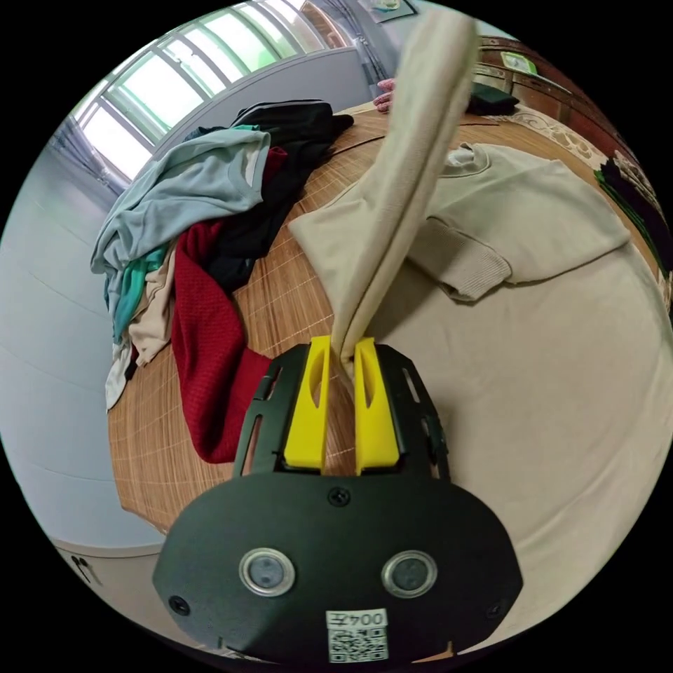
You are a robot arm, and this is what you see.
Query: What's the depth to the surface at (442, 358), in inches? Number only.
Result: 7.4
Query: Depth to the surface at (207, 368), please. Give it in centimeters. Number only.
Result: 26.6
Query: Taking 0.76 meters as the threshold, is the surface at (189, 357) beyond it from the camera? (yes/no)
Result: no
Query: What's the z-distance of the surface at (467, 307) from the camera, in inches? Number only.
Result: 7.6
